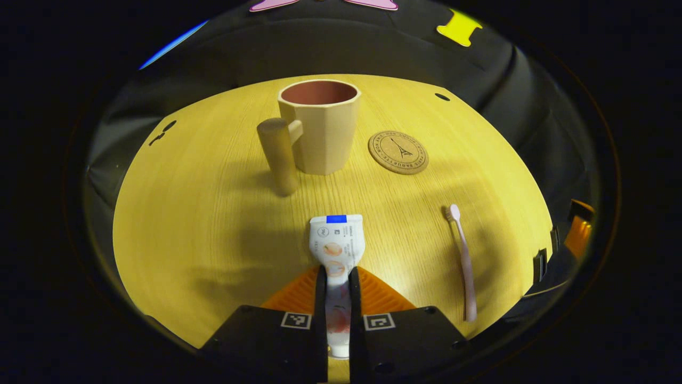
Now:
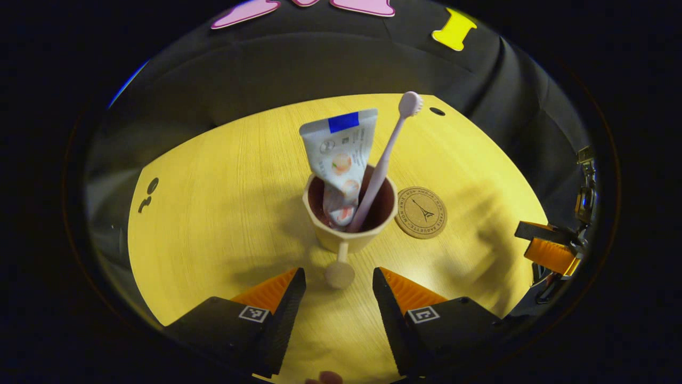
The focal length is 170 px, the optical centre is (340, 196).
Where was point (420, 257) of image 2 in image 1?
[389, 189]
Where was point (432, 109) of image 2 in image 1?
[437, 94]
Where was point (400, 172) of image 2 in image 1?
[384, 119]
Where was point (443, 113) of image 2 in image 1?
[448, 99]
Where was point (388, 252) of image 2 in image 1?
[354, 176]
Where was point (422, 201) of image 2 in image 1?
[401, 142]
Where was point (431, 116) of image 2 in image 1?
[435, 98]
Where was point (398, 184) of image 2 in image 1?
[379, 126]
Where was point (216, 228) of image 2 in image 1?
[209, 148]
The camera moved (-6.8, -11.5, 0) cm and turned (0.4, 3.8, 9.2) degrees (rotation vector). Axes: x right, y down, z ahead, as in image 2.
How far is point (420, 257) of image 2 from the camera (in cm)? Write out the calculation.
Match in image 1: (389, 189)
Lens distortion: too large to triangulate
Depth ~ 20.7 cm
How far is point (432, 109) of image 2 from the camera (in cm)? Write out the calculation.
Match in image 1: (437, 94)
Lens distortion: too large to triangulate
Depth ~ 43.8 cm
